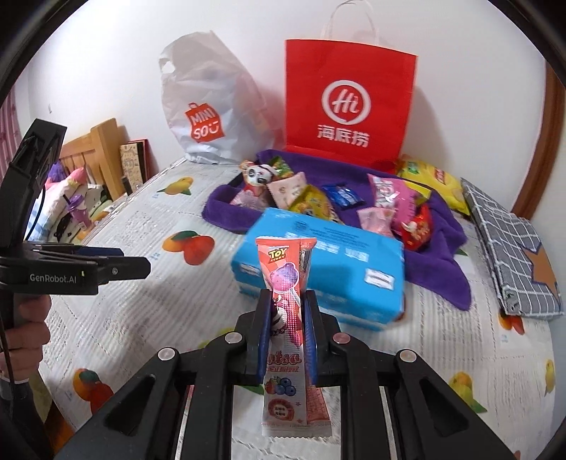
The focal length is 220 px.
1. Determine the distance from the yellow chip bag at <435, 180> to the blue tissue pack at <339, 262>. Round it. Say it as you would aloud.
thirty-five centimetres
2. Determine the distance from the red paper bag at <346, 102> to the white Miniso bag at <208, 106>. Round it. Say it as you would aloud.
twenty-six centimetres
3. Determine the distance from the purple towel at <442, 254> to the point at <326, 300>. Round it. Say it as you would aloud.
seventeen centimetres
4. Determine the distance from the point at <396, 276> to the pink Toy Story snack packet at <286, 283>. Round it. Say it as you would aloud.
twelve centimetres
